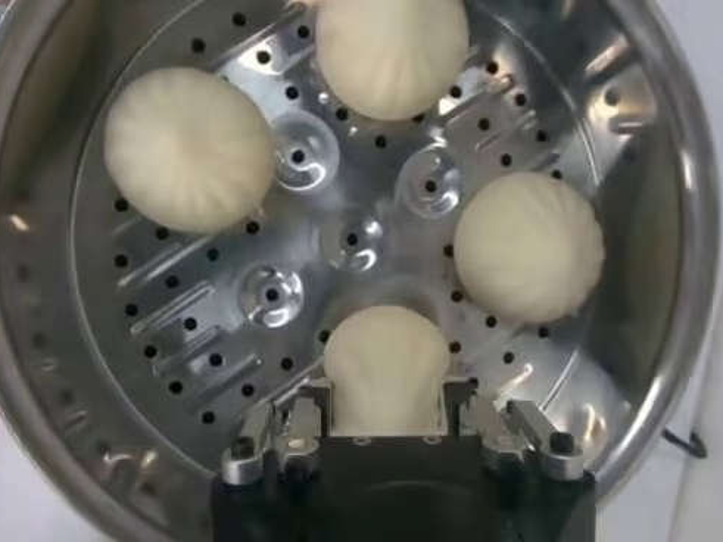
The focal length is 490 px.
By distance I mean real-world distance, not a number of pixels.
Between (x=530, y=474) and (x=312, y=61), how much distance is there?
0.215m

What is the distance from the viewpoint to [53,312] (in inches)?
8.67

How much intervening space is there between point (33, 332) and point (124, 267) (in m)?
0.055

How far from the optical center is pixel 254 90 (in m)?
0.252

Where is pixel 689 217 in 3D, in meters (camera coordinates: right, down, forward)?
(0.130, -0.021, 0.191)

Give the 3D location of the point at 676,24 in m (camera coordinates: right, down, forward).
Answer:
(0.259, -0.203, 0.399)

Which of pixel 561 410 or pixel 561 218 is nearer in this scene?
pixel 561 218

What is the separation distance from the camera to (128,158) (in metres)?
0.208

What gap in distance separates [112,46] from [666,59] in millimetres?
239

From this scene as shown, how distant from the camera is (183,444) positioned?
0.809ft

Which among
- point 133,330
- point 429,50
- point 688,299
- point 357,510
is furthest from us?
point 133,330

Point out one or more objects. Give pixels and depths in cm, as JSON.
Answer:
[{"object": "loose buns", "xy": [189, 149], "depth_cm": 20.7}]

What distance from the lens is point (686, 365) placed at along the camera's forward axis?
7.80 inches

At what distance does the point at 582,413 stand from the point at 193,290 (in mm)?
207

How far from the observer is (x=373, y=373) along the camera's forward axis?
8.87 inches

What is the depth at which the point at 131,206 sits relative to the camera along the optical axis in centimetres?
24.7

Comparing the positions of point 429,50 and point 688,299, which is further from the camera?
point 429,50

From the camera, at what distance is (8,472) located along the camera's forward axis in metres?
0.387
